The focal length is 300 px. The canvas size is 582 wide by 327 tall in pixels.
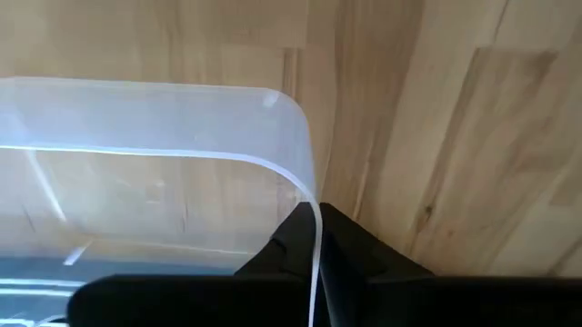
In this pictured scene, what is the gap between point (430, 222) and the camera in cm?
21.6

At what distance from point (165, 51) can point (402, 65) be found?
0.128 meters

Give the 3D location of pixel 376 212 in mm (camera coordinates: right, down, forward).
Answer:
(60, 33, 212)

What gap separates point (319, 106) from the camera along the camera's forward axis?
172 mm

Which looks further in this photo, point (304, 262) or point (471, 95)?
point (471, 95)

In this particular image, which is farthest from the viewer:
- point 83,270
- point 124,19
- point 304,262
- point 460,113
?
point 83,270

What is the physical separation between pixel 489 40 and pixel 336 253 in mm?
149

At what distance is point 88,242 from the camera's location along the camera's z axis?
0.756ft

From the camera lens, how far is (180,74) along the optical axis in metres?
0.163

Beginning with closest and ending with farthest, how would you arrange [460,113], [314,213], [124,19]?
[314,213]
[124,19]
[460,113]

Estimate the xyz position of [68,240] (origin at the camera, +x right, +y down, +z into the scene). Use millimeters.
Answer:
(-176, 58, 229)

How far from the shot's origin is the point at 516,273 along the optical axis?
0.803ft

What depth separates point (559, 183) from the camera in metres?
0.198

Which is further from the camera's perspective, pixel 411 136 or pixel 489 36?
pixel 411 136

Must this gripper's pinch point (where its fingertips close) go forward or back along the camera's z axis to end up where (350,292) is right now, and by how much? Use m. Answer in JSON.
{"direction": "back", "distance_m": 0.042}

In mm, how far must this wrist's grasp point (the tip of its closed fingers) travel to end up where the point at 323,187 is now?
92

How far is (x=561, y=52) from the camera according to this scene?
15.5 cm

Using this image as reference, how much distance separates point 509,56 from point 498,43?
0.011 meters

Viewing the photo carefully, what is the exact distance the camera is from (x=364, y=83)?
16.5 cm

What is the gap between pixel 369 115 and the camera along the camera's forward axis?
17.5 cm

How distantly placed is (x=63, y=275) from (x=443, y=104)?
30.5 cm

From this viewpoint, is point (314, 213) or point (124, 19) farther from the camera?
point (124, 19)

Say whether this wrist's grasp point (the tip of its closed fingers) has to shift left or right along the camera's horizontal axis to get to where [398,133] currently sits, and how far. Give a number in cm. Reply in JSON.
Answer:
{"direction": "right", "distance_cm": 5.5}

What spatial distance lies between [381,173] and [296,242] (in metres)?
0.136

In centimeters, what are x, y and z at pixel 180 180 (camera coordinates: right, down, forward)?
(-7.7, 1.0, 20.1)

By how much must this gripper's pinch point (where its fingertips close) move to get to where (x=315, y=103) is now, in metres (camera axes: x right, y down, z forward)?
(0.003, -0.056, 0.062)

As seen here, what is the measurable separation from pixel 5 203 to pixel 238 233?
16.8cm
